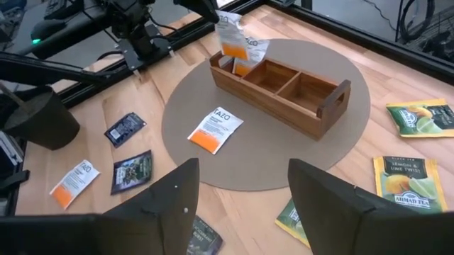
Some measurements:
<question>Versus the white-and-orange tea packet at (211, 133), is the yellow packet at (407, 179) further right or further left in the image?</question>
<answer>right</answer>
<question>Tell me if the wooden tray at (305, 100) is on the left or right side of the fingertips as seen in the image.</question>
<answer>right</answer>
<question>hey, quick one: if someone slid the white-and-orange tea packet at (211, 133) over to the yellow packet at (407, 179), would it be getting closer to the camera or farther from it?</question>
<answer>closer</answer>
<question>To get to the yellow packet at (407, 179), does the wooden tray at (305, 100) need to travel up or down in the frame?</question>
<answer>down</answer>
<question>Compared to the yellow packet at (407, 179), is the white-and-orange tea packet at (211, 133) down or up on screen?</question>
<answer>up</answer>
